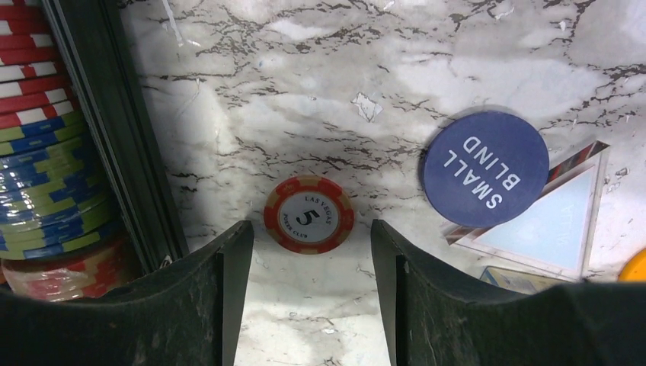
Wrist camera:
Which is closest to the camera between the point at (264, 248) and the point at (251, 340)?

the point at (264, 248)

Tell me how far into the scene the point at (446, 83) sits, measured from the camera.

12.3 cm

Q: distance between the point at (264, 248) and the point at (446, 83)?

10.7 cm

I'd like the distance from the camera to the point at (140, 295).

6.9 cm

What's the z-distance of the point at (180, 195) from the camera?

14.6 cm

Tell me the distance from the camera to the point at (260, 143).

13.5 cm

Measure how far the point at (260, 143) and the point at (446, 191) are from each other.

7.9 cm

